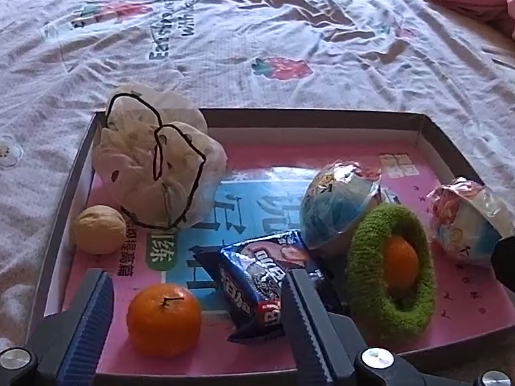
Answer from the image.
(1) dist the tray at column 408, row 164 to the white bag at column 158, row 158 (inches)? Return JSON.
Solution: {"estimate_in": 8.5}
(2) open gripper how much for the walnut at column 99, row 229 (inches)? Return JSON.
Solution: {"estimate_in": 1.4}
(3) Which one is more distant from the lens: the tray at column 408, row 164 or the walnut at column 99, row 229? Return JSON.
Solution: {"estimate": "tray"}
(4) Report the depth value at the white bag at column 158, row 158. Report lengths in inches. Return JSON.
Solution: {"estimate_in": 10.8}
